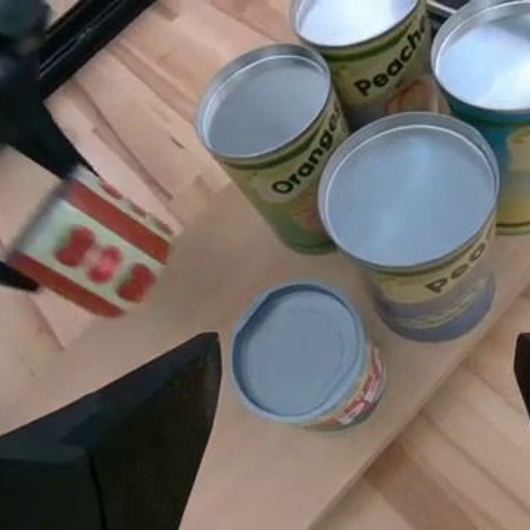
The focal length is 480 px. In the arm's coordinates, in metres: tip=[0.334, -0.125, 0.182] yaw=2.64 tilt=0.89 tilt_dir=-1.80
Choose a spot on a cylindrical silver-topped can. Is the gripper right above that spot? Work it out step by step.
Cylindrical silver-topped can: pixel (270, 117)
Where the gripper would land: (453, 451)
Error right in the image ≈ -0.052 m
Error up in the image ≈ 0.129 m
Image right, in the arm's axes = (cos(yaw), sin(yaw)) = (cos(2.64), sin(2.64)) = (-0.877, 0.481)
Image up, in the arm's axes = (-sin(yaw), cos(yaw)) = (-0.481, -0.877)
Move = error right × image right + error up × image up = -0.052 × (-0.877, 0.481) + 0.129 × (-0.481, -0.877) = (-0.016, -0.138) m
Goal = tip + move = (0.334, -0.125) + (-0.016, -0.138) = (0.318, -0.263) m
Distance to move = √((-0.016)² + (-0.138)²) = 0.139 m
Lined up (within 0.02 m)? 0.139 ≥ 0.02, so no
